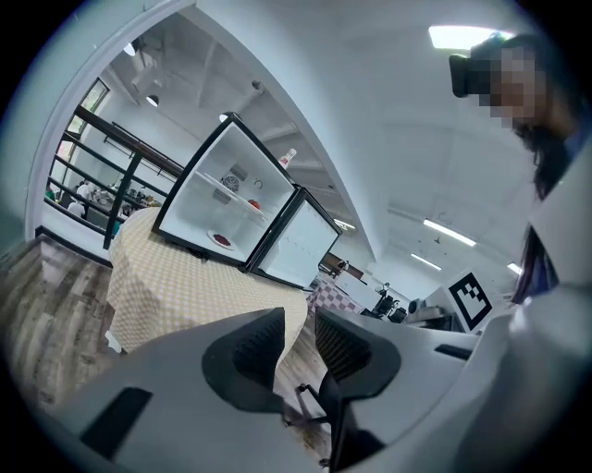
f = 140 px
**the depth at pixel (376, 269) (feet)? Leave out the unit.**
17.8

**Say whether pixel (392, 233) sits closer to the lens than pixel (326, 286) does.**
No.

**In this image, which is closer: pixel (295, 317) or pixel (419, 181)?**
pixel (295, 317)

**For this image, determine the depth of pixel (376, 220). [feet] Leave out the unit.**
11.8

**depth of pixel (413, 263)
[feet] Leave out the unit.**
15.3

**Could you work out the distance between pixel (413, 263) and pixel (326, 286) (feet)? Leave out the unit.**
17.0

